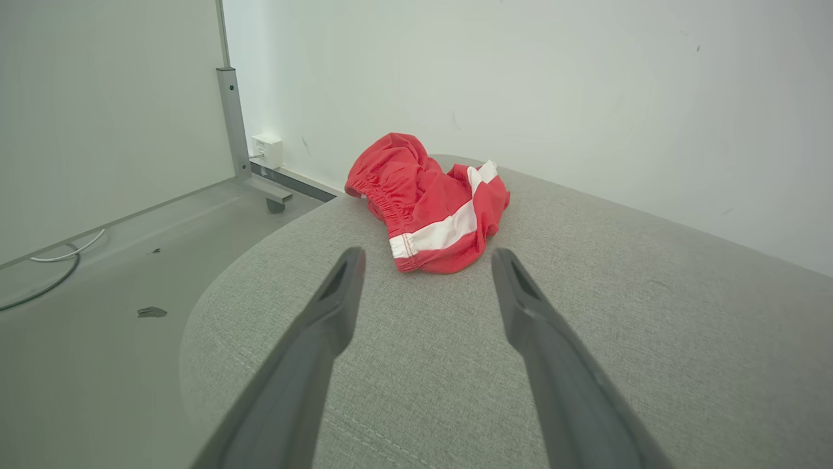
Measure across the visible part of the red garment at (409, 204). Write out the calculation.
Real span ~ 17.5 cm
Edge pixels: (346, 184), (496, 232)
Span in pixels = sqrt((496 - 346)**2 + (232 - 184)**2) = 157 px
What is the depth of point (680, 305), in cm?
28.2
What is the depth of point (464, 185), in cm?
37.8
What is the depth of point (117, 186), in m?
0.660
